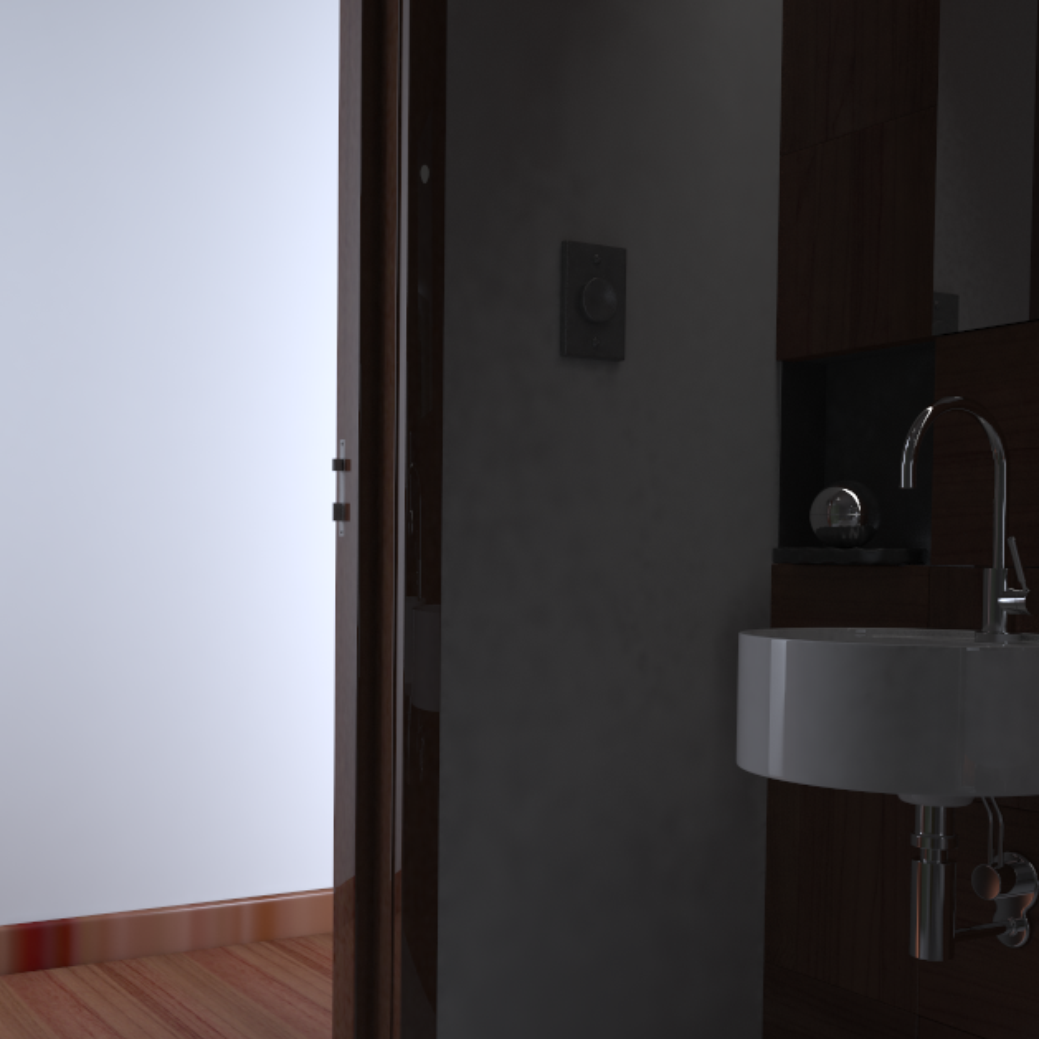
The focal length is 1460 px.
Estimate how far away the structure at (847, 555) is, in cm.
217.8
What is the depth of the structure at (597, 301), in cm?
211.6
